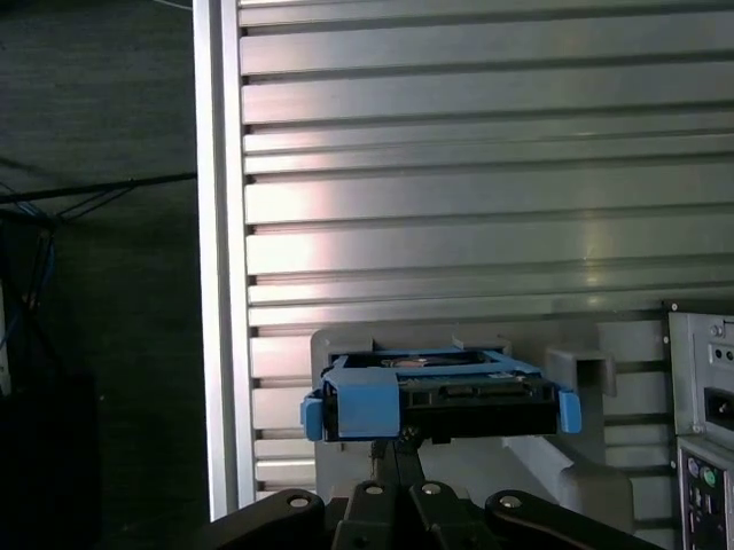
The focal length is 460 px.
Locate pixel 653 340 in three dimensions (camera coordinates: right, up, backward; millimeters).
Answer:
(219, -47, -345)

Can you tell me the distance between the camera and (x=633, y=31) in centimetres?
35.0

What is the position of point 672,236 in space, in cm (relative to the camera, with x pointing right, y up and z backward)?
(23.6, 3.4, -34.7)

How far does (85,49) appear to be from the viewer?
1.231 m

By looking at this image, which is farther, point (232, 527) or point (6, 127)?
point (6, 127)

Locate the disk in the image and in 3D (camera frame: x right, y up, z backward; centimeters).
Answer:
(436,395), at (3.0, -5.0, -19.5)

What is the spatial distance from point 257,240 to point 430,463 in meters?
0.215

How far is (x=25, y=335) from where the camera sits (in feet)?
3.834

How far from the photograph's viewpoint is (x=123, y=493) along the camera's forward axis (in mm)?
1167

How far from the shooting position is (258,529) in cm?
9.3

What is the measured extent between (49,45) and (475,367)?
1.526 metres

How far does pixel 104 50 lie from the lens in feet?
4.031

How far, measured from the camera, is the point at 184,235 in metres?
1.187

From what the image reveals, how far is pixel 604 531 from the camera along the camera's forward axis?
9.5 cm

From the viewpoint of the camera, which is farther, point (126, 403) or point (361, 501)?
point (126, 403)

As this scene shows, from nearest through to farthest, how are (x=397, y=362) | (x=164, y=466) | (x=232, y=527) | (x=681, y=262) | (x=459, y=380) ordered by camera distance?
(x=232, y=527) < (x=459, y=380) < (x=397, y=362) < (x=681, y=262) < (x=164, y=466)

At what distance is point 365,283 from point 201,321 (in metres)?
0.939

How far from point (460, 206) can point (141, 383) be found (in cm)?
110.9
